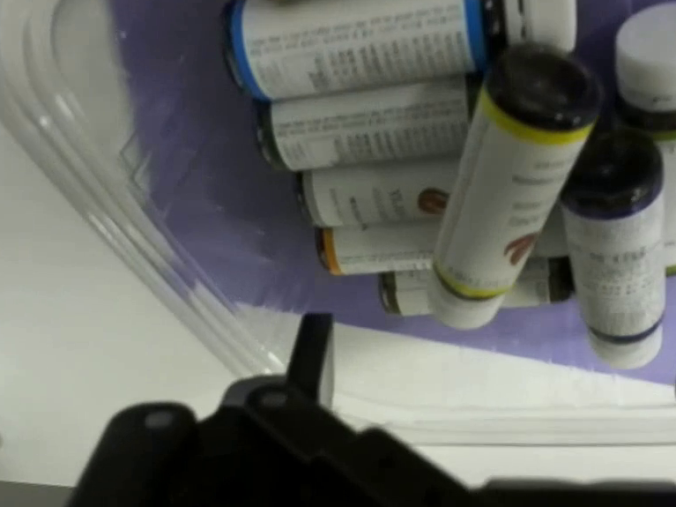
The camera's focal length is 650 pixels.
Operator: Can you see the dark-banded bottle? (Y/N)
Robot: Y
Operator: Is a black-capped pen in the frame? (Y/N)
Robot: N
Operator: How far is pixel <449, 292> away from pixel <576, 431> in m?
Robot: Approximately 0.219 meters.
